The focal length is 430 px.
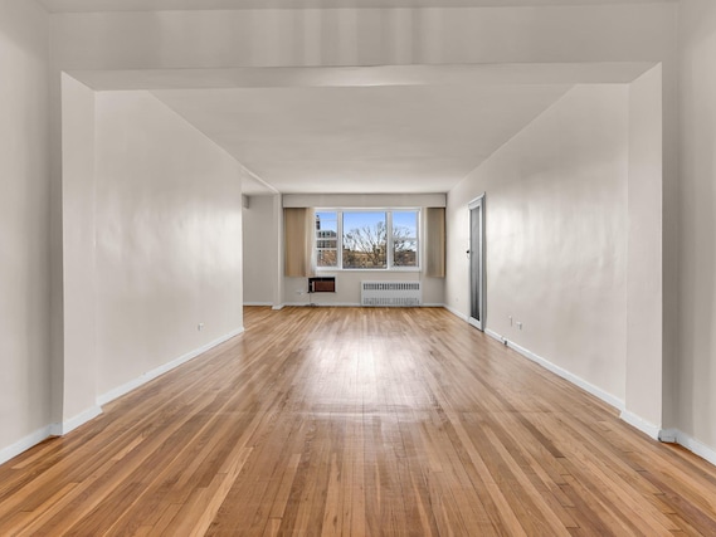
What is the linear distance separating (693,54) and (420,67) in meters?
1.56

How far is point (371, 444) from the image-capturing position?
2.53 metres

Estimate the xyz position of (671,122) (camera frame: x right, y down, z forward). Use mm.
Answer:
(1885, -878, 2572)

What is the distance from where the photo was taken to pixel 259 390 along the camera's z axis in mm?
3623

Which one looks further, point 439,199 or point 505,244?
point 439,199

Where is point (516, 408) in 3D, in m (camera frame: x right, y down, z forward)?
(1.18, 1.04, 3.18)

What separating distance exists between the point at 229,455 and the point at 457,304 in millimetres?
7245

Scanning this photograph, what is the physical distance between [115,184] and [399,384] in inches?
115

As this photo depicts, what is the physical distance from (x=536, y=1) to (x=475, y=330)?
205 inches

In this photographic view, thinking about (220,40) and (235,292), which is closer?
(220,40)

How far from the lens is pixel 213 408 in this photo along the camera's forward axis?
3.20 m

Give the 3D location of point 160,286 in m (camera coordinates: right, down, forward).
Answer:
(-1.94, 0.17, 4.22)

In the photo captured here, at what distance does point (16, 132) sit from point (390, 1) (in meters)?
2.32

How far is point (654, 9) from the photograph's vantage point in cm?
261

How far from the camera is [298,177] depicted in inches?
323

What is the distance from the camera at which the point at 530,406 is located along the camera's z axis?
321 centimetres

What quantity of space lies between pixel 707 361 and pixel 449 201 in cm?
784

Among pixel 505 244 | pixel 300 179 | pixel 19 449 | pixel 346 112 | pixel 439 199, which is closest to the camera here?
pixel 19 449

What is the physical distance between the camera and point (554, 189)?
4281 mm

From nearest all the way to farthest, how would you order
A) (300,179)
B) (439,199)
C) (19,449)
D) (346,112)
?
(19,449) < (346,112) < (300,179) < (439,199)

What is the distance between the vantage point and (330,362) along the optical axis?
4.67 meters

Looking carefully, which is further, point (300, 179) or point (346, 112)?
point (300, 179)

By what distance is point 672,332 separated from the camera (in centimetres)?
257
